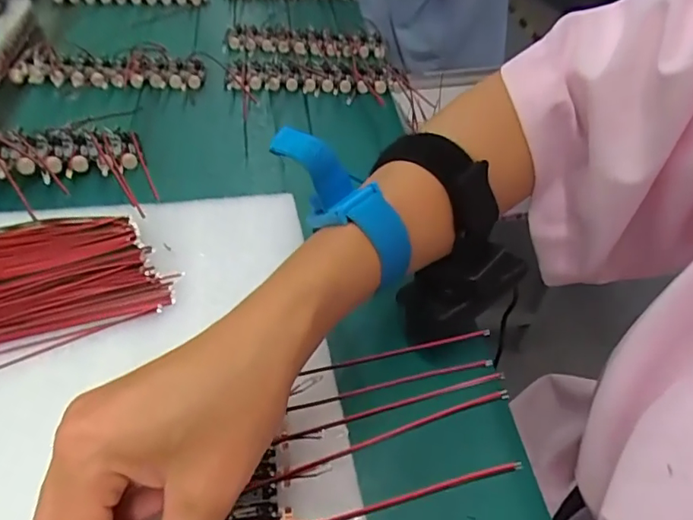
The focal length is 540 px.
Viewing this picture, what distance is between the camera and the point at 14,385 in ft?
0.799

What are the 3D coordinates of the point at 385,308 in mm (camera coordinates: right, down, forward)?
(20, 25, 274)

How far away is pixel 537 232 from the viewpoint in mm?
289

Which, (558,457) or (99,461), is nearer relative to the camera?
(99,461)

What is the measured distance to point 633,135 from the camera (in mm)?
222

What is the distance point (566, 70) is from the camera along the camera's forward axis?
0.244 m

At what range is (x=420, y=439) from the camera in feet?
0.780

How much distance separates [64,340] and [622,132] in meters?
0.272

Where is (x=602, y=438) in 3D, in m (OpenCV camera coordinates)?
(0.115, 0.080, 0.241)

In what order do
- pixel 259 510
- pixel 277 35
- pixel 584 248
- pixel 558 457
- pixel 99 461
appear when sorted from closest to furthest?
pixel 99 461
pixel 259 510
pixel 584 248
pixel 558 457
pixel 277 35

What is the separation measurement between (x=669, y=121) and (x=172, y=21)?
0.456 metres

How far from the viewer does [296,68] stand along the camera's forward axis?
0.487m

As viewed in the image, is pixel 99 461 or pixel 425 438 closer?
pixel 99 461

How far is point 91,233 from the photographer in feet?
0.969

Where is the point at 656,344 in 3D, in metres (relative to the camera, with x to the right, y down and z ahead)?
(0.129, 0.035, 0.223)

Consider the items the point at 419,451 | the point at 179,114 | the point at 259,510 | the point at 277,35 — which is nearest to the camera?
the point at 259,510

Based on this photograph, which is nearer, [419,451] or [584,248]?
[419,451]

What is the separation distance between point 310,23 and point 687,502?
1.770ft

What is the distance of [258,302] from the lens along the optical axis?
0.200m

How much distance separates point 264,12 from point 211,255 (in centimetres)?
40.1

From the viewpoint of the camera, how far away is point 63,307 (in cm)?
27.2

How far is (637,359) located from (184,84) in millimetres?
400
